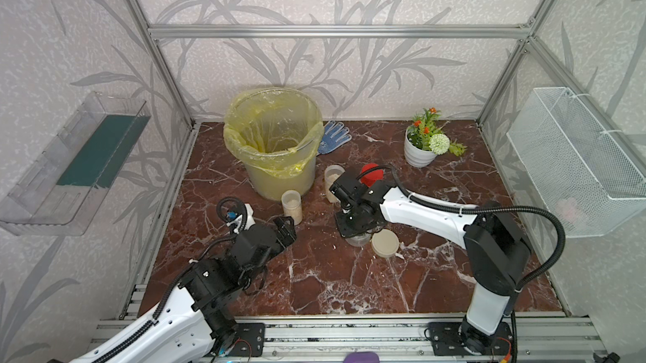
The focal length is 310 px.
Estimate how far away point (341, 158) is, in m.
1.120
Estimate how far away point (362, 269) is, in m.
0.863
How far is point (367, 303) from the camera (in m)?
0.808
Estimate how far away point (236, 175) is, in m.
1.073
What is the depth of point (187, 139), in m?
1.232
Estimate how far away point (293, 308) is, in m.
0.800
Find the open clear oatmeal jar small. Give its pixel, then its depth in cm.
(292, 198), 88.3 cm
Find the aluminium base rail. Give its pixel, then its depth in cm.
(232, 338), 66.9 cm
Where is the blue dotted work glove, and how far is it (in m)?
(336, 134), 1.185 m
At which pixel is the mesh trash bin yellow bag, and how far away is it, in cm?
(277, 135), 103.5 cm
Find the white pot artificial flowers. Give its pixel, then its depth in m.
(423, 139), 0.983 m
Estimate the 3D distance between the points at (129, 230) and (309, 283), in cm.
55.6
